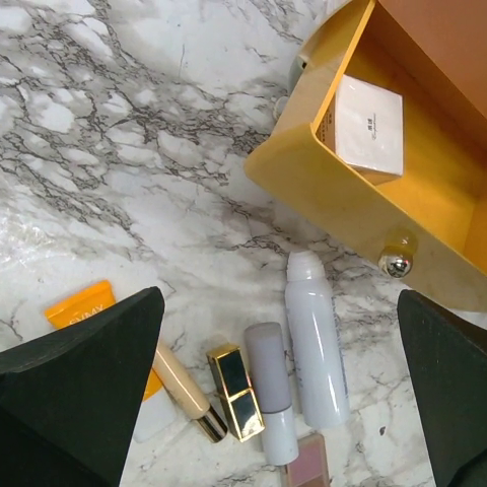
**Question:** In a horizontally flipped copy of this photo, which side of the white tube near x=308, y=293 would the slim cream tube near x=180, y=385 be on: right or left?
Options: right | left
**Answer:** right

**Question:** From the camera's spot, on which side of the white tube near x=308, y=293 should I tell someone to look for the slim cream tube near x=180, y=385, left or right?
Options: right | left
**Answer:** left

